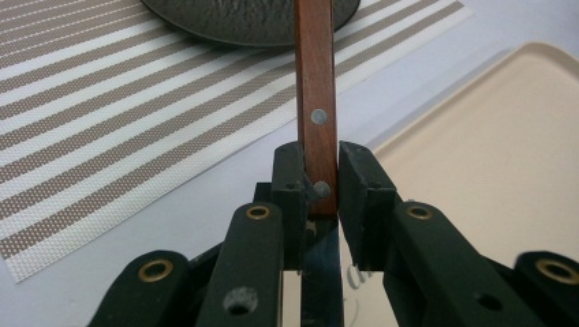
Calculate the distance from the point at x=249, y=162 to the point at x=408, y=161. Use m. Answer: Approximately 0.114m
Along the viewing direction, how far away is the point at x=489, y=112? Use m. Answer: Approximately 0.250m
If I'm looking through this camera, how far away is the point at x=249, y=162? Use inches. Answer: Approximately 7.8in
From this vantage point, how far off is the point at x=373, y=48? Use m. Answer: Approximately 0.274m
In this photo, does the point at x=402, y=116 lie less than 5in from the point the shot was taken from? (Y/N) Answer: N
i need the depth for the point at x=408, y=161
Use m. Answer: Approximately 0.213m
